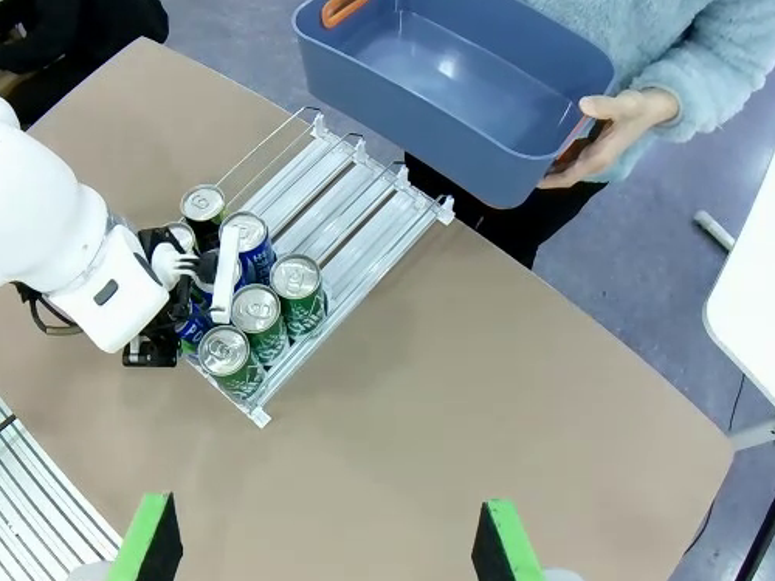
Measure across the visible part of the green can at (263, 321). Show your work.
Real span ≈ 4.0 cm
Endpoints: (246, 334), (279, 311)
Span in the image = sqrt((279 - 246)^2 + (334 - 311)^2) = 40 px
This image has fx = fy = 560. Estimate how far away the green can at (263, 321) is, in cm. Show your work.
Distance = focal length * real span / span in the image = 560 * 4.0 / 40 = 56.0 cm
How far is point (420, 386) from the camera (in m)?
0.658
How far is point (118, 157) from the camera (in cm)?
79.8
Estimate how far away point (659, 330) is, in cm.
157.0
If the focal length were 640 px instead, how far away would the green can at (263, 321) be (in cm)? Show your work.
Distance = focal length * real span / span in the image = 640 * 4.0 / 40 = 64.0 cm
